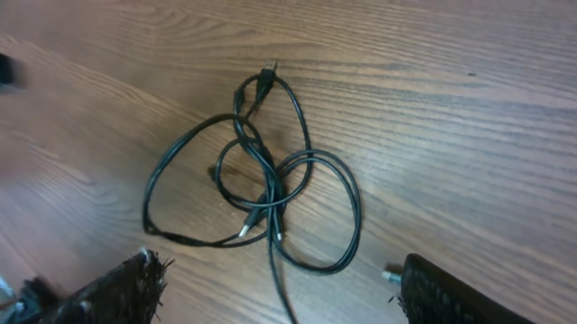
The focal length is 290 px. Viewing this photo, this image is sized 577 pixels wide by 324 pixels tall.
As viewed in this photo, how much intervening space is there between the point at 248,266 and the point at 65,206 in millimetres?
358

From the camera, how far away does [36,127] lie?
0.535 meters

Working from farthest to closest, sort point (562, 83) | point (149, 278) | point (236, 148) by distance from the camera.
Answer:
point (236, 148), point (562, 83), point (149, 278)

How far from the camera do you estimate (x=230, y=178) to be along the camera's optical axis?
35.4 centimetres

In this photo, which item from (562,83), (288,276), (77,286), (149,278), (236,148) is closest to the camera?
(149,278)

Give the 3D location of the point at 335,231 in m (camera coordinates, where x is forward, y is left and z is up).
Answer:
(0.298, -0.051, -0.073)

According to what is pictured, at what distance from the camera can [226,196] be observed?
1.151 feet

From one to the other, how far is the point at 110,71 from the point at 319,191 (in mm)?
391

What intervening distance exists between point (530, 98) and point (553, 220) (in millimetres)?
101

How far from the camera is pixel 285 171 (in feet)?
1.063

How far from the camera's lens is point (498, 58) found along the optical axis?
0.829ft

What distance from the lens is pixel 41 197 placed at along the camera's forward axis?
1.678 feet

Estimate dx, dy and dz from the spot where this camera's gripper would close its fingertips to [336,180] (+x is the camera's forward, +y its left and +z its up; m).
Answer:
(0.207, -0.053, 0.014)

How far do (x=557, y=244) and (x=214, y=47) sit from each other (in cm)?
40.4

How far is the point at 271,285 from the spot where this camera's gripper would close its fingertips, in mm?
250

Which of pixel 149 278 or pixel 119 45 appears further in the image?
pixel 119 45

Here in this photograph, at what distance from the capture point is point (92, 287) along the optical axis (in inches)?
2.64

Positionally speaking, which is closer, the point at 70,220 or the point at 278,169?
the point at 278,169

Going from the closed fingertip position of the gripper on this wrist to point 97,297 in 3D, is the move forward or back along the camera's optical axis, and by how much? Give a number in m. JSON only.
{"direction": "back", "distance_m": 0.032}

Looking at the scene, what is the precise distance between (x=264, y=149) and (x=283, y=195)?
0.055 meters

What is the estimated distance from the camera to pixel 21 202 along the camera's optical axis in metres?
0.537

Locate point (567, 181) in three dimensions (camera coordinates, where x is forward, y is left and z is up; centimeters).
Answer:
(22.8, -22.1, -1.6)

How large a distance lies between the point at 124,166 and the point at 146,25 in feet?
0.704

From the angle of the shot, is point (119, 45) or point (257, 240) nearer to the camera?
point (257, 240)

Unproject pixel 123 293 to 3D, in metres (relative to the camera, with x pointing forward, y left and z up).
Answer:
(0.070, 0.039, -0.032)

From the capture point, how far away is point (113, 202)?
17.16 inches

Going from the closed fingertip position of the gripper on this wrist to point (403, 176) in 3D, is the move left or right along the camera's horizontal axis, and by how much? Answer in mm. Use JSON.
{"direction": "right", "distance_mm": 111}
